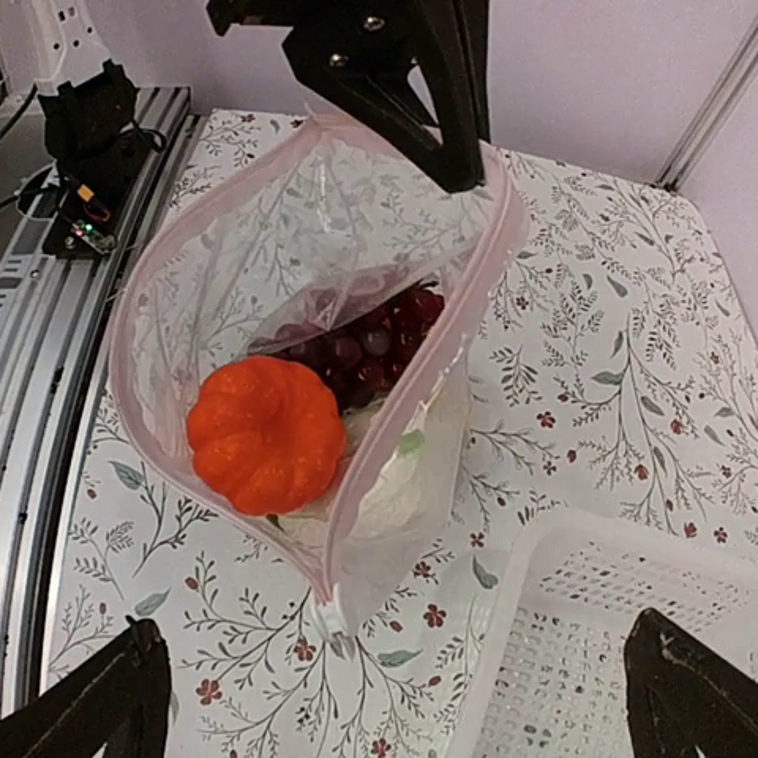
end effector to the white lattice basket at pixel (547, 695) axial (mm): 143
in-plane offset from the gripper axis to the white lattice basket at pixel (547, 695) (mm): 116 to the right and 271 down
